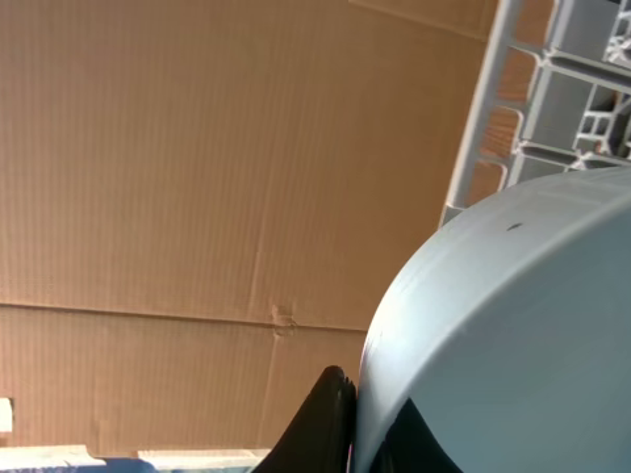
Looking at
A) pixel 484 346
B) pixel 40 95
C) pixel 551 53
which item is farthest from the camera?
pixel 40 95

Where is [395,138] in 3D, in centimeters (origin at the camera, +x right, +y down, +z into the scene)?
(9.3, -11.4, 49.0)

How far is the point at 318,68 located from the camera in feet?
1.495

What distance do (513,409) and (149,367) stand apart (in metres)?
0.506

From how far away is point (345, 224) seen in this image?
0.517 meters

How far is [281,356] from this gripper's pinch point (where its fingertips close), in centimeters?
49.1

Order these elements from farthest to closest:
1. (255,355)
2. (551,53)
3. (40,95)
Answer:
1. (255,355)
2. (40,95)
3. (551,53)

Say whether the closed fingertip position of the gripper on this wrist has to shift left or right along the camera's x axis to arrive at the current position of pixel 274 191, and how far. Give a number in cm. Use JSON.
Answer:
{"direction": "left", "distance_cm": 5.3}

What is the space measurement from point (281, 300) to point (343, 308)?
0.081 metres

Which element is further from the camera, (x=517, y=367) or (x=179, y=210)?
(x=179, y=210)

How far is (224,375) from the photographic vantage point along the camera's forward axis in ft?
1.852

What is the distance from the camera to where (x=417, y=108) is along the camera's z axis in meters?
0.481

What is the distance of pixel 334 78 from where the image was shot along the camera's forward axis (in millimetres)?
460

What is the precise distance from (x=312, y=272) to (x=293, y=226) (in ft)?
0.212

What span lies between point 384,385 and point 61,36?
47.4 centimetres

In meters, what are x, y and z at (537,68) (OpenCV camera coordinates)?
(0.157, -0.119, 0.288)

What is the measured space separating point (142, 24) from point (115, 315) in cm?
31.9

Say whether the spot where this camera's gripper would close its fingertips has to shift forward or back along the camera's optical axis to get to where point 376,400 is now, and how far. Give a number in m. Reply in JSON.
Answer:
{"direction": "back", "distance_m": 0.021}

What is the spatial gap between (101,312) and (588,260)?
519 mm

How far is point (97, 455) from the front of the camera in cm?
57.6

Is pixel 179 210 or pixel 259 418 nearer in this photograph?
pixel 179 210

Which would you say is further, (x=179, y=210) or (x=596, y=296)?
(x=179, y=210)

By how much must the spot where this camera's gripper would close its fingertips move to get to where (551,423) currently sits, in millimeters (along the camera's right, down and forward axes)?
(70, 27, 37)

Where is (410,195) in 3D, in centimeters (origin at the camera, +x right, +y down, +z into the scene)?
(11.7, -5.1, 51.5)

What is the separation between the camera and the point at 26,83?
1.397ft

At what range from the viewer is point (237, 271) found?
520 millimetres

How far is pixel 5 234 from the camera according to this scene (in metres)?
0.470
